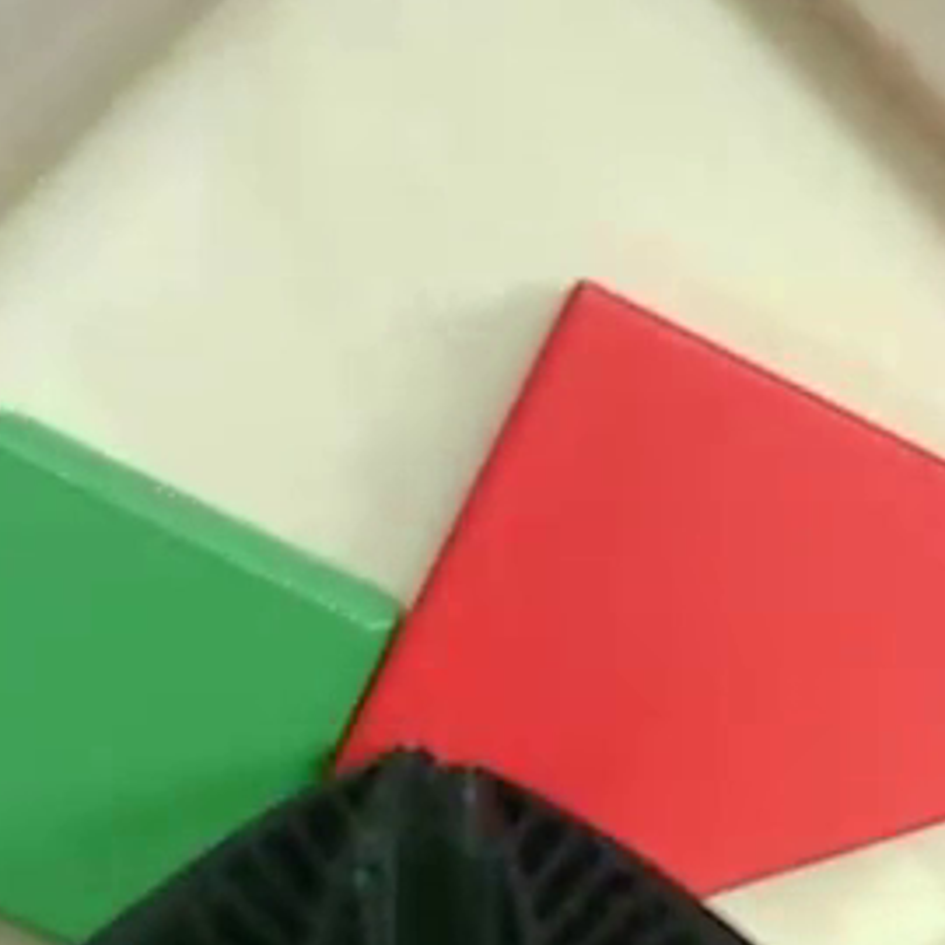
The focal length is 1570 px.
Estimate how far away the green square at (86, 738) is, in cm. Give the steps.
True span ≈ 3.6 cm
Opposite edges: (3, 916), (198, 501)
Span in pixels = sqrt((198 - 3)^2 + (916 - 501)^2) = 459 px
Distance = focal length * true span / span in pixels = 1570 * 3.6 / 459 = 12.3 cm
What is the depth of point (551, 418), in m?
0.120
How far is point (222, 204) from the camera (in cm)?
12.5
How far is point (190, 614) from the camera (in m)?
0.122
